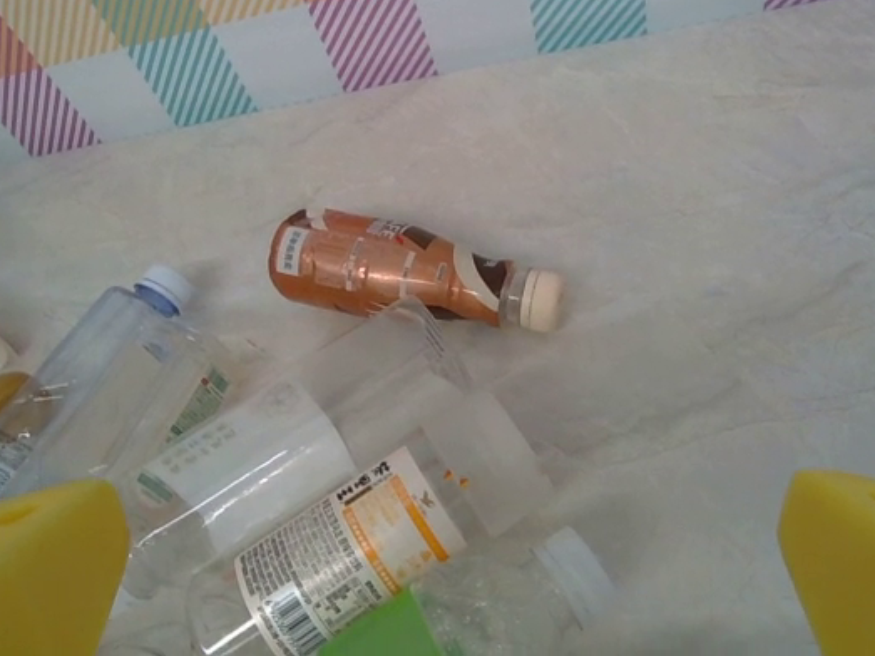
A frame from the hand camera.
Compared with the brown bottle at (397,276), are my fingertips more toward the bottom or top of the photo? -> bottom
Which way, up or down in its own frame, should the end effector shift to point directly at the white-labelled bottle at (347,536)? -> down
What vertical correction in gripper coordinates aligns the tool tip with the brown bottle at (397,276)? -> down: 9.1 cm
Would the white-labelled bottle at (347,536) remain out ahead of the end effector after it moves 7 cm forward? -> yes
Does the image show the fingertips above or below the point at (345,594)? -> above
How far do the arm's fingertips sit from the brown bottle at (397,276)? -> about 26.3 cm
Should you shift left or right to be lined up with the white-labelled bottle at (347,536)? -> left
